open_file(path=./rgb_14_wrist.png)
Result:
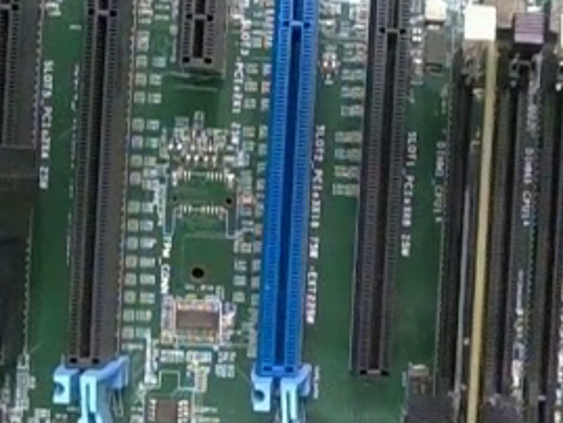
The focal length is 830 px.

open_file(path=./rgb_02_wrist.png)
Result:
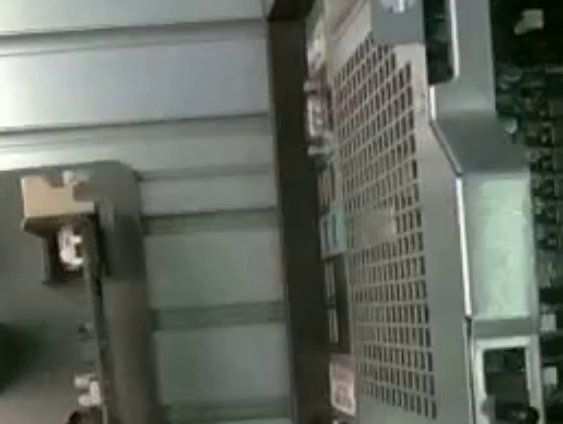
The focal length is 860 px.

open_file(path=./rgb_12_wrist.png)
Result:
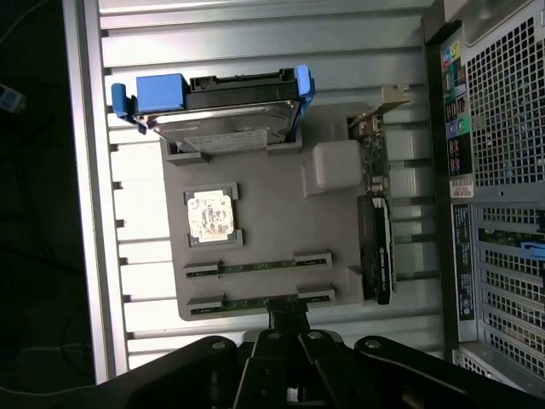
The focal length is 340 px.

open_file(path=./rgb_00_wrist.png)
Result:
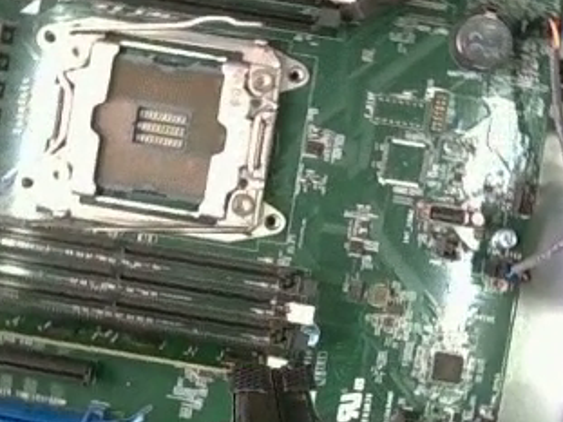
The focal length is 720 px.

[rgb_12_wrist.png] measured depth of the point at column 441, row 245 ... 0.340 m
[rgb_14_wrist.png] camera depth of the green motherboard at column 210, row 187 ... 0.190 m
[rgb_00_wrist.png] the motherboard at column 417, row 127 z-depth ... 0.272 m
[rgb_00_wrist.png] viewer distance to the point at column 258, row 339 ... 0.271 m
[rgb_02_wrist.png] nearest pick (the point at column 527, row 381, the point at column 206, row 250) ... The point at column 527, row 381
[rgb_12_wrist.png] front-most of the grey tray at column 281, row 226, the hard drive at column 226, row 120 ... The hard drive
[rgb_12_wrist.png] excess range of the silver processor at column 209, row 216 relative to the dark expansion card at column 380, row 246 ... 0.056 m
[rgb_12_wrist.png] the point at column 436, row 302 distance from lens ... 0.352 m
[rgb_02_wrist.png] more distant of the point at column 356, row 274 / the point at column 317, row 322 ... The point at column 317, row 322
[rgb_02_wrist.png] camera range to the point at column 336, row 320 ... 0.328 m
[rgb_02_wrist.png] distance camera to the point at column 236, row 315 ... 0.359 m
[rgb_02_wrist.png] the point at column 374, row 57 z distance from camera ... 0.267 m
